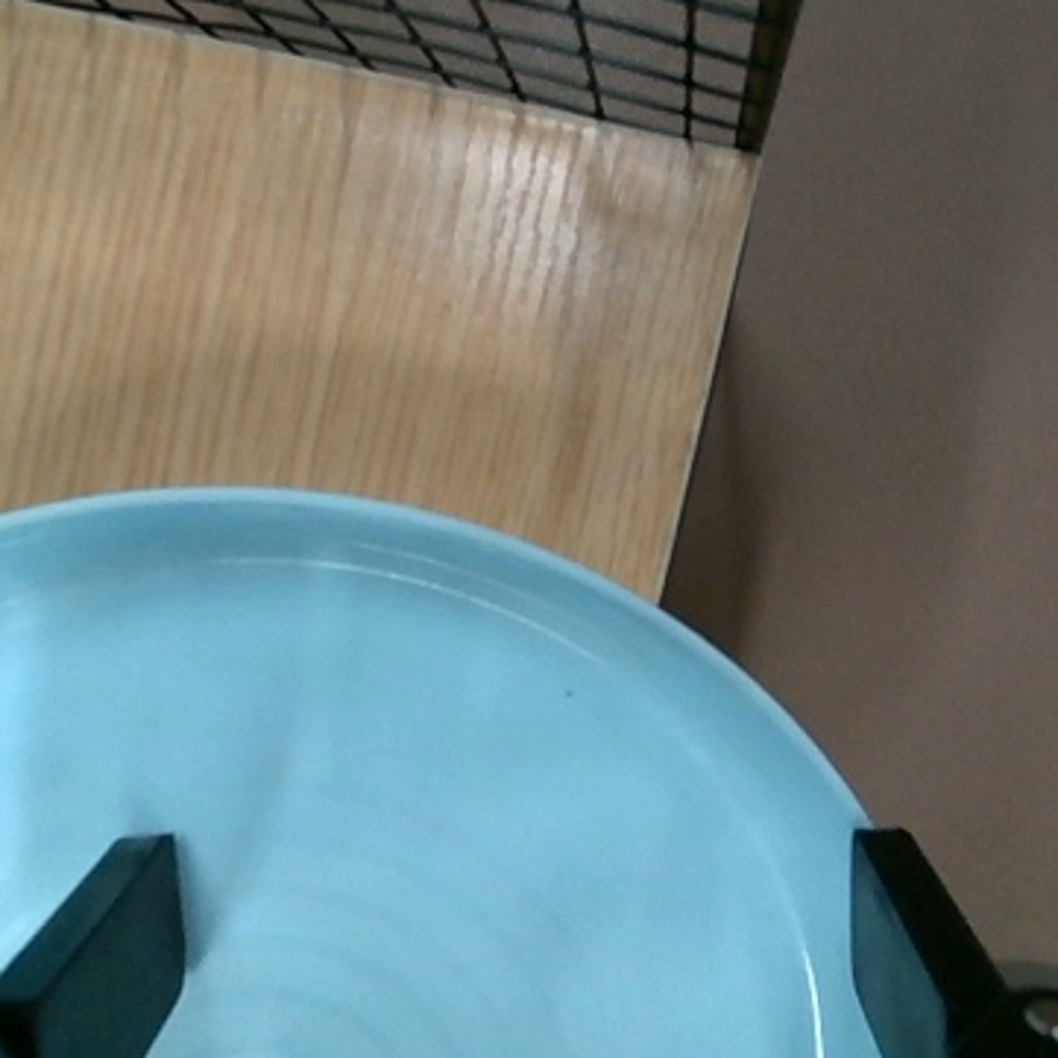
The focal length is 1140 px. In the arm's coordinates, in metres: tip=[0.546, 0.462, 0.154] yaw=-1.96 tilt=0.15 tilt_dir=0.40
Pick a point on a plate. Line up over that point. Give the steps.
Plate: pixel (514, 857)
Going straight down, the gripper lands at: (515, 851)
Error right in the picture ≈ 0.002 m
Error up in the picture ≈ 0.004 m
Picture right, in the arm's axes = (cos(yaw), sin(yaw)) = (cos(-1.96), sin(-1.96)) = (-0.379, -0.925)
Picture up, in the arm's axes = (-sin(yaw), cos(yaw)) = (0.925, -0.379)
Move = error right × picture right + error up × picture up = 0.002 × (-0.379, -0.925) + 0.004 × (0.925, -0.379) = (0.003, -0.003) m
New position = tip + move = (0.546, 0.462) + (0.003, -0.003) = (0.549, 0.459) m
Length of the move = √(0.003² + (-0.003)²) = 0.004 m
Lined up already (within 0.02 m)? 0.004 < 0.02, so yes
